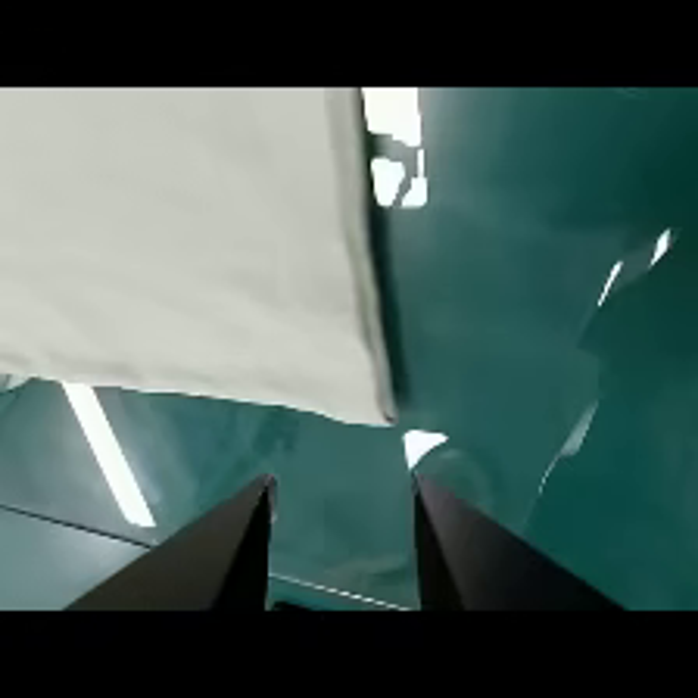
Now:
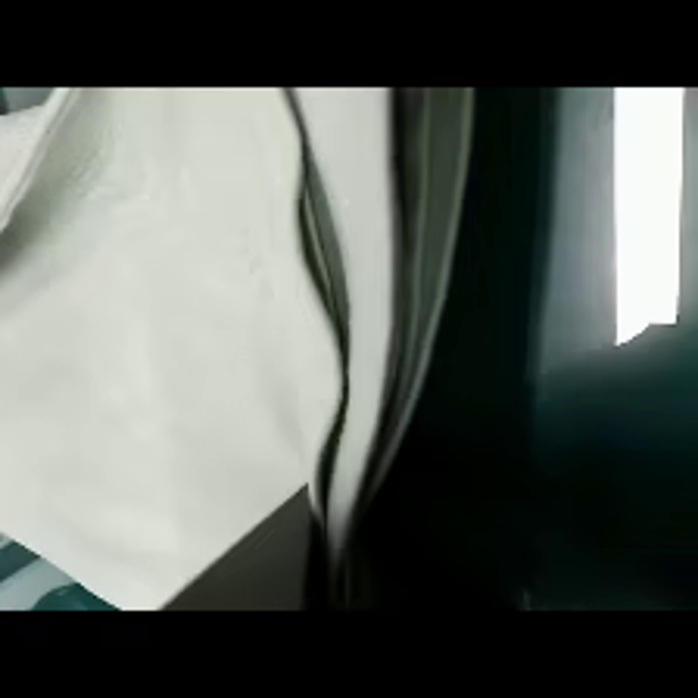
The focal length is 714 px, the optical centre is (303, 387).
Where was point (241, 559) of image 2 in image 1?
on the gripper
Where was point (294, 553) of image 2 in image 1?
on the gripper
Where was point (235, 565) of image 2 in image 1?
on the gripper
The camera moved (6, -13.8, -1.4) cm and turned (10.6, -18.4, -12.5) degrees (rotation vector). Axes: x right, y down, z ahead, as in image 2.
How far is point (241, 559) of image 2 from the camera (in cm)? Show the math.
In image 1: it moves with the camera, so can't triangulate
Estimated depth: about 12.0 cm
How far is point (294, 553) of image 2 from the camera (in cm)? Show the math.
In image 1: it moves with the camera, so can't triangulate
Estimated depth: about 12.3 cm
